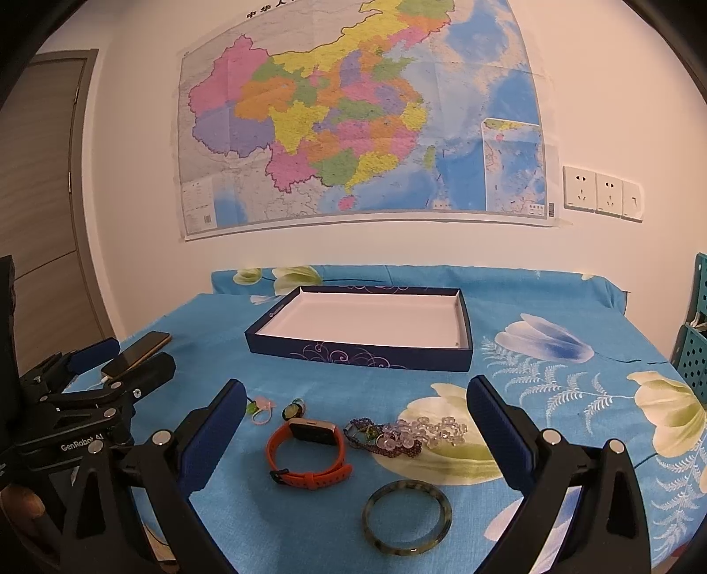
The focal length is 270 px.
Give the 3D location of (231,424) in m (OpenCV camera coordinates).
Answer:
(-0.047, 0.045, 0.088)

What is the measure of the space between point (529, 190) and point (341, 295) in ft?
1.391

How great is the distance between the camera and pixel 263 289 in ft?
2.019

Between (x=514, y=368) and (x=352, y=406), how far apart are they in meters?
0.195

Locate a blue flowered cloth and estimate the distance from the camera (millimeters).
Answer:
[309, 521], 146 millimeters

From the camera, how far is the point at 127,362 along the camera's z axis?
1.067ft

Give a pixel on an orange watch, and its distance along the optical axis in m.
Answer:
(307,455), 0.204 m

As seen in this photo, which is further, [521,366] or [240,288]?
[240,288]

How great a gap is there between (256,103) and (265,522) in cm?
72.2

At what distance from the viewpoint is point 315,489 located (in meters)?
0.172

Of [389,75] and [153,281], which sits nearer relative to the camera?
[389,75]

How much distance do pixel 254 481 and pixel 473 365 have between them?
10.38 inches

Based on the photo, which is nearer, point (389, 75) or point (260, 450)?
point (260, 450)

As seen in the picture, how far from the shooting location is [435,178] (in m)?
0.456

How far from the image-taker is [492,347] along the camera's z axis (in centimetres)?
32.1

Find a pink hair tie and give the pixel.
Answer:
[262,409]

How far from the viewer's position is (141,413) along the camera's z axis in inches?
9.31

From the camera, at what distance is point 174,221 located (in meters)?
0.656

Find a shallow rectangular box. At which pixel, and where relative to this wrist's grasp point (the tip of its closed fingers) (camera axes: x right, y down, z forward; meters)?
[363, 353], offset (0.008, 0.019, 0.183)

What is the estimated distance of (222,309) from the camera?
51.3 cm

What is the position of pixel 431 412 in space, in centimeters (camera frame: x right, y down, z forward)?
(7.3, 10.2, 23.9)

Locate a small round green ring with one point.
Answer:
(293, 411)
